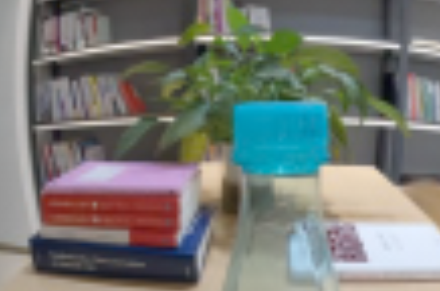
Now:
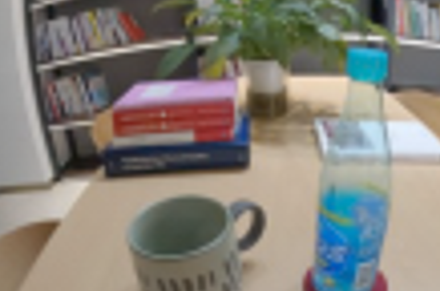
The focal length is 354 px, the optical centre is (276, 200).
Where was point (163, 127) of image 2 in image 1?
[95, 220]
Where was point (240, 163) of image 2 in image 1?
[185, 278]
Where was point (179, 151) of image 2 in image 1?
[112, 253]
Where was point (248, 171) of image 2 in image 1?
[195, 289]
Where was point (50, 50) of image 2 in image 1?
[50, 111]
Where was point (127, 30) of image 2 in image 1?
[126, 100]
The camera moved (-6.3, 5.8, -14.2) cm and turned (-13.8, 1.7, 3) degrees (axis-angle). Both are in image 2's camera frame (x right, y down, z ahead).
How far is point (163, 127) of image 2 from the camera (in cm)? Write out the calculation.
In image 1: (95, 220)
Lens distortion: too large to triangulate
Estimated depth ≈ 54.0 cm
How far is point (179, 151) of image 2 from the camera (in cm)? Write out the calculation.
In image 1: (112, 253)
Lens distortion: too large to triangulate
Estimated depth ≈ 55.1 cm
